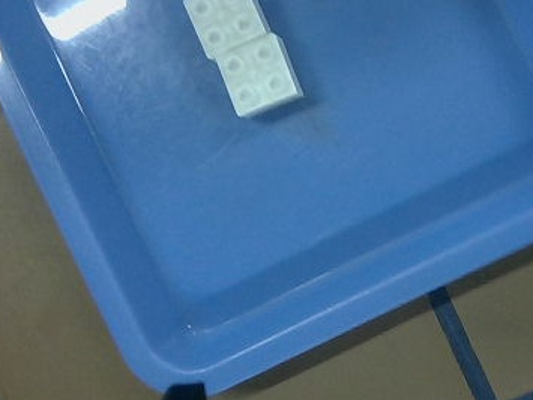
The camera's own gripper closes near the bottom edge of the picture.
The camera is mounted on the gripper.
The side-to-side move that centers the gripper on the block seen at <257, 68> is 2.6 inches to the left.
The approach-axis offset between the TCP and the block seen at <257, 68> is 7.5 inches.
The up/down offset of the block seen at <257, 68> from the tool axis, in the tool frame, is 2.9 inches up.
